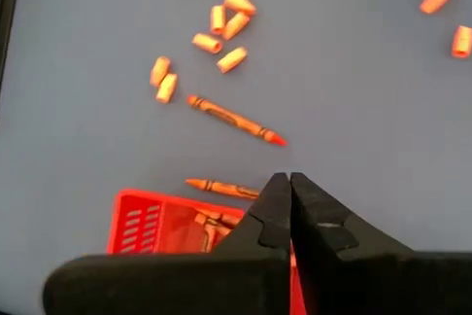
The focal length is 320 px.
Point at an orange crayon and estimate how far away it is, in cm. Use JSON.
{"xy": [201, 104], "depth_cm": 26.8}
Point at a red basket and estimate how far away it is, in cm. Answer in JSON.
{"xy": [155, 227], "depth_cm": 27.0}
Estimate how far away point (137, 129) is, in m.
0.279
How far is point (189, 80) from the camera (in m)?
0.273
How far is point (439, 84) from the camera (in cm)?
25.0
